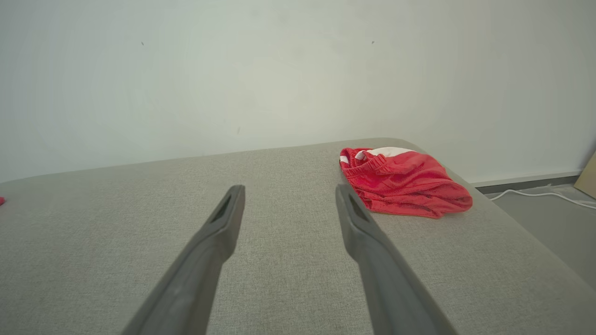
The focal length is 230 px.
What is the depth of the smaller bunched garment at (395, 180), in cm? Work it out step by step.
True span ≈ 15.1 cm
Edges: (345, 176), (464, 187)
Span in pixels = √((464 − 345)² + (187 − 176)²) = 120 px
Depth = focal length × true span ÷ span in pixels = 230 × 15.1 ÷ 120 = 28.9 cm
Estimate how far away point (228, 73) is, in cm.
56.8
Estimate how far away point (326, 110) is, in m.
0.633
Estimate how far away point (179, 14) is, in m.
0.502
